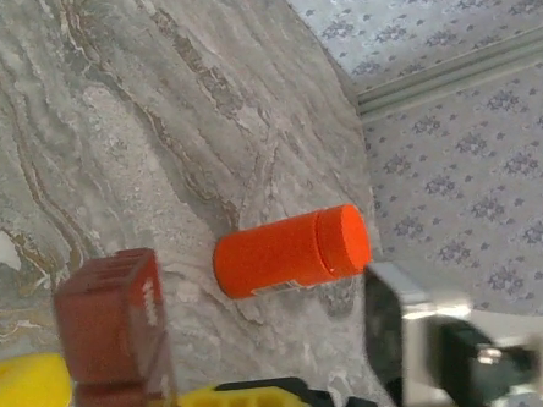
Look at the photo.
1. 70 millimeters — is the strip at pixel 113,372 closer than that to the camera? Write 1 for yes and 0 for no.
0
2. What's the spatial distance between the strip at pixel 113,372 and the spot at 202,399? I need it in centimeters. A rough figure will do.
Roughly 7 centimeters in a straight line.
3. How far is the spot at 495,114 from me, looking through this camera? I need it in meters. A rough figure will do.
The spot at 495,114 sits about 0.77 meters away.
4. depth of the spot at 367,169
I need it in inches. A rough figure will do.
Close to 31 inches.
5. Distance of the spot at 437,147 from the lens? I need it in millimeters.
Maybe 810 millimeters.
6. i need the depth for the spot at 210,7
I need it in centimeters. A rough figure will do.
47 centimeters.
